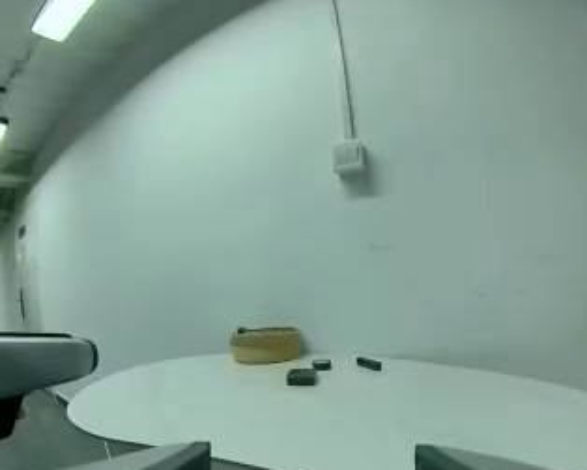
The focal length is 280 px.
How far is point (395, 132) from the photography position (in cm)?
81.6

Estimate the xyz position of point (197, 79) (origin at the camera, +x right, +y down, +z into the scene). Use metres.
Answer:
(-0.446, -0.743, 1.274)

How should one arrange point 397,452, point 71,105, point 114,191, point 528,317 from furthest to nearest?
point 71,105, point 114,191, point 528,317, point 397,452

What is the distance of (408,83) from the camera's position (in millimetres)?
814

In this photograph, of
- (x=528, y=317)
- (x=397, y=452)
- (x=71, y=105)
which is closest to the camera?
(x=397, y=452)

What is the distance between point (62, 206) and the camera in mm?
1963

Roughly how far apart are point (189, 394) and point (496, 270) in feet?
2.71

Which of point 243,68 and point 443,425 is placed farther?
point 243,68

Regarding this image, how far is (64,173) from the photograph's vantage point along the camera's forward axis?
201.0cm

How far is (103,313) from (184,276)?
82.5 cm

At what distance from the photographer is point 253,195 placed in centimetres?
102.9

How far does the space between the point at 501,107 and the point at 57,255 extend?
2.87 metres

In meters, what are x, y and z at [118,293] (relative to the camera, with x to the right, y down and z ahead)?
(-0.981, 0.287, 1.416)

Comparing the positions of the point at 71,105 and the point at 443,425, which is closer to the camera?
the point at 443,425

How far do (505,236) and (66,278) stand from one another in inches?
102.82

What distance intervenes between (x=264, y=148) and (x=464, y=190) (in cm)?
67.1

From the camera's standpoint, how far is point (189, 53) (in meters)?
1.34

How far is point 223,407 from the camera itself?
48.3 centimetres

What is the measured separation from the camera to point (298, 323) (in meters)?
0.89

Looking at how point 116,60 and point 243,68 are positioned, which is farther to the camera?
point 116,60

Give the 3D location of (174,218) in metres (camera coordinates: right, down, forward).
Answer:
(-0.525, -0.087, 1.224)

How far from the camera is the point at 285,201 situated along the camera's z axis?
0.96 metres

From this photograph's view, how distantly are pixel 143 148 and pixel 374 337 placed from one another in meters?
1.44
